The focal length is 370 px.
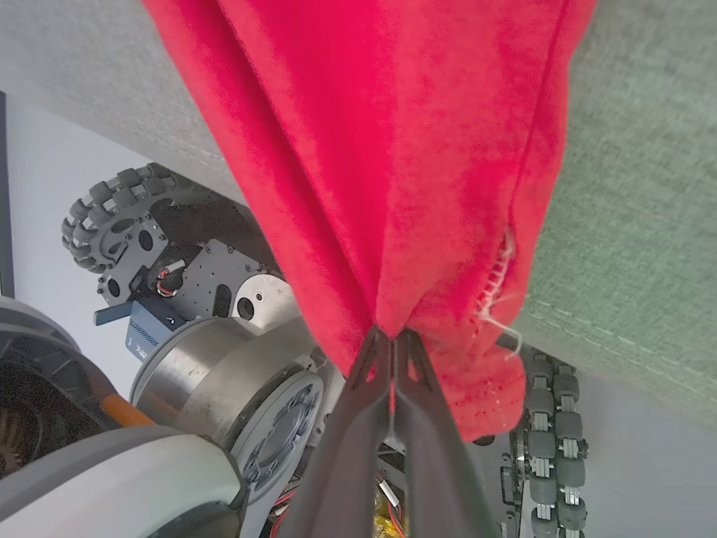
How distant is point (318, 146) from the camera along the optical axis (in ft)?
0.353

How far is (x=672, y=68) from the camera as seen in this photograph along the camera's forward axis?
0.062 metres

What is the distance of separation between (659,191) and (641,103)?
0.069 feet

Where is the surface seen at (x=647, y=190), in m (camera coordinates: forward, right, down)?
(0.078, 0.065, -0.018)

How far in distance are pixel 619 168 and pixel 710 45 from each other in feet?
0.087

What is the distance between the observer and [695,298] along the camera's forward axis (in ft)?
0.286

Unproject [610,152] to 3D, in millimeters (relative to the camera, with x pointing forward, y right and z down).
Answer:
(77, 56, -26)

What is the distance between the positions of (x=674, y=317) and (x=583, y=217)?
0.040 metres

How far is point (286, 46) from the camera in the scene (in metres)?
0.092

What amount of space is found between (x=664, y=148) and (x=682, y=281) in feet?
0.123

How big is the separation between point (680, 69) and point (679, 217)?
0.033m

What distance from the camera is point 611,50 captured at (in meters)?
0.065

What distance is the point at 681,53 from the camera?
0.060 m

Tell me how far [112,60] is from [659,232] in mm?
201

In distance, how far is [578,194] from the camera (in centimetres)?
8.7

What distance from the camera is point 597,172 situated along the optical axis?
0.267ft

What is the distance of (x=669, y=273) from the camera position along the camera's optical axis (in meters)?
0.087

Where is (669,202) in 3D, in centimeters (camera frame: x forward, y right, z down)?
(7.7, 6.9, -1.5)
